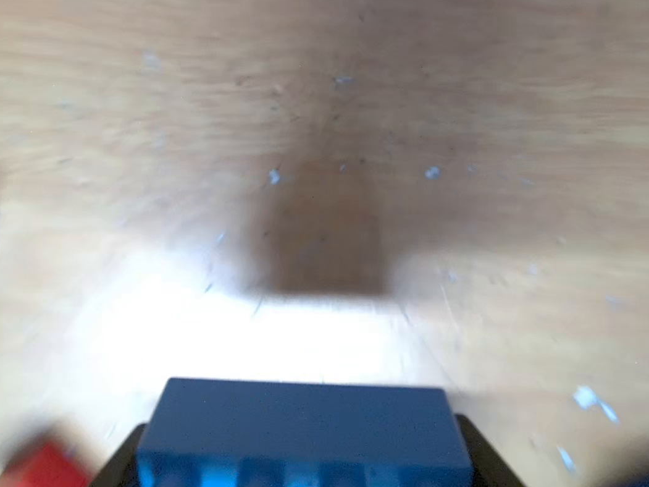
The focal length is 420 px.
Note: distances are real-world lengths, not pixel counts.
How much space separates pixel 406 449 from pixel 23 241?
0.127m

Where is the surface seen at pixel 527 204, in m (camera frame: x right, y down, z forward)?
(0.059, -0.011, 0.129)

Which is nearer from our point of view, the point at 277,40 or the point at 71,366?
the point at 277,40

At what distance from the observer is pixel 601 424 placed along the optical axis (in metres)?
0.157

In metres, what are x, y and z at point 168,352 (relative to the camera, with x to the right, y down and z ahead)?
(-0.054, 0.035, 0.142)

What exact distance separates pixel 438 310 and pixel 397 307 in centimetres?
1.3

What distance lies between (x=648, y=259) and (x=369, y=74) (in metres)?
0.100

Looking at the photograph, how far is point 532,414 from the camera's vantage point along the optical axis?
0.155 m

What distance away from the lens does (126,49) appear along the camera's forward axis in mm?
108

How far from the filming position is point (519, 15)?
11.1cm

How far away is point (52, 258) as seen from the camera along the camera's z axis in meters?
0.128

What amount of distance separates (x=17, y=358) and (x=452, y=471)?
0.146m

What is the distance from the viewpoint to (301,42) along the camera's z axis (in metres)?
0.111

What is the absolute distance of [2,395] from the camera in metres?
0.145

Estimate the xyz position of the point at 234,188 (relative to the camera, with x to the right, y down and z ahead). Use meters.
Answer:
(-0.028, -0.016, 0.123)

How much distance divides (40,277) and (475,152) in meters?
0.142

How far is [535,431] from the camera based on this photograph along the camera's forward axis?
157mm

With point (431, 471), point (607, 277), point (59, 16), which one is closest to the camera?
point (431, 471)

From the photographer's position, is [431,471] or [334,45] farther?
[334,45]

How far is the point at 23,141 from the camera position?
0.379ft

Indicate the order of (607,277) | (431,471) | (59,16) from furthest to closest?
(607,277) → (59,16) → (431,471)

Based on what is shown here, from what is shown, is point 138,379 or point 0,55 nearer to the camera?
point 0,55
